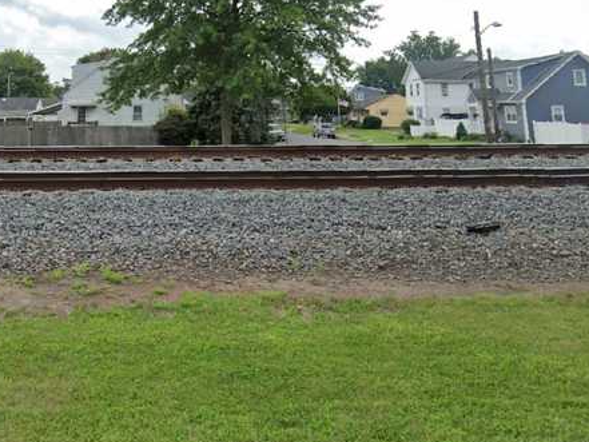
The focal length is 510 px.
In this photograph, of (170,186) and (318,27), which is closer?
(170,186)

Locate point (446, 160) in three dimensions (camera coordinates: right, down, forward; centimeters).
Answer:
(350, -143, 1231)

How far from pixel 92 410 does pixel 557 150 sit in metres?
13.9

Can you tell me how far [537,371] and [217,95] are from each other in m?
26.1

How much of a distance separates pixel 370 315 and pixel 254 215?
274 cm

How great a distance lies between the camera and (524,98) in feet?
138

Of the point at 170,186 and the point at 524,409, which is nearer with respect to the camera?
the point at 524,409

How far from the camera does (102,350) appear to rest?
373 centimetres

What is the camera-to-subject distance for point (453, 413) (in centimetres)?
322

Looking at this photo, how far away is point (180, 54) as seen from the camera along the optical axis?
76.0 ft

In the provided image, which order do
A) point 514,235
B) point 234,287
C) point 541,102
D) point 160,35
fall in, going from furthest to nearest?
1. point 541,102
2. point 160,35
3. point 514,235
4. point 234,287

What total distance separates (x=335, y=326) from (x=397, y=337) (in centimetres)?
51

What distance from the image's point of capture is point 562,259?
6404mm

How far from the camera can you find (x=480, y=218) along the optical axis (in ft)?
24.3

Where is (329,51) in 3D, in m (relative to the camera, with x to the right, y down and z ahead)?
(1.70, -8.58, 25.41)

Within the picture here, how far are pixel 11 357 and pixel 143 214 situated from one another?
3.47 meters

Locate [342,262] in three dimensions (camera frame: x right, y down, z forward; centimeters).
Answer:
(52, 46, 594)

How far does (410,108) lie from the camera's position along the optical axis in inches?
2513

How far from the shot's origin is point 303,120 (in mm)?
78652

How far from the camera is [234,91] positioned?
22937 mm

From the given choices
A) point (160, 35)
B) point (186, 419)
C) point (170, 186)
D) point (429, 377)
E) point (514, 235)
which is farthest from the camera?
point (160, 35)

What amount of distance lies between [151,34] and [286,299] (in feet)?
71.0

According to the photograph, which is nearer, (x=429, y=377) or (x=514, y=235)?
(x=429, y=377)
